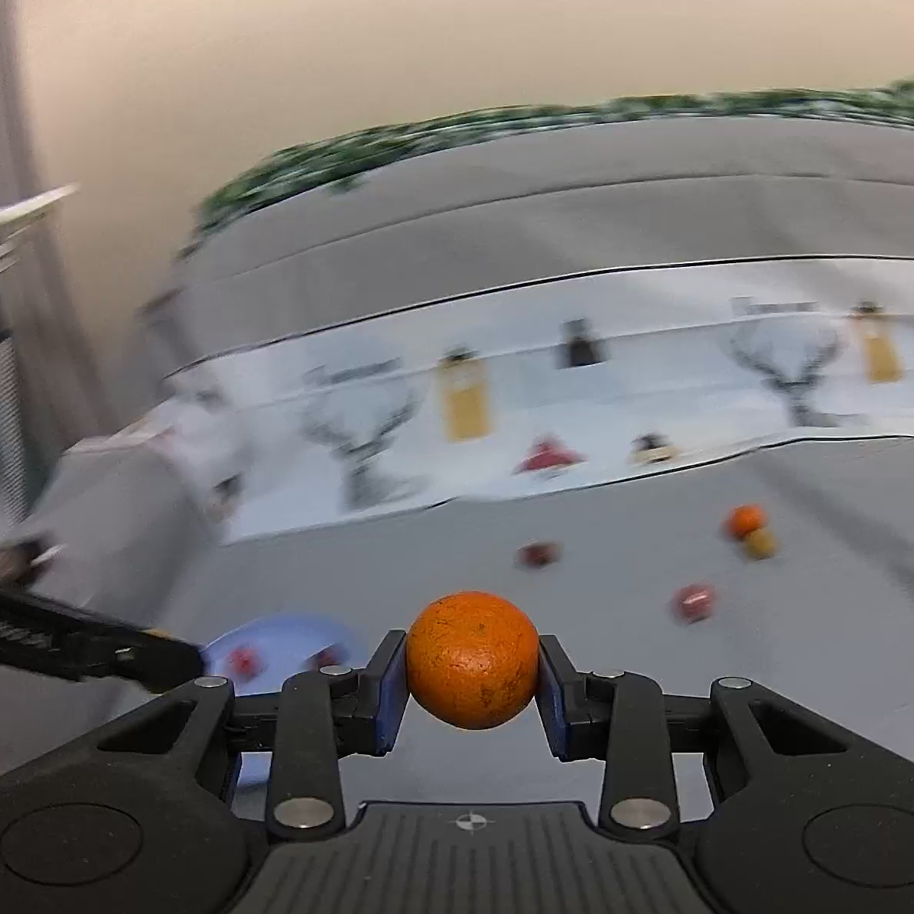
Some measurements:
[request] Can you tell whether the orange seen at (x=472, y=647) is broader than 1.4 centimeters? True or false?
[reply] true
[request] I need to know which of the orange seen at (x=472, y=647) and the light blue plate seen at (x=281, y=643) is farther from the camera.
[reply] light blue plate
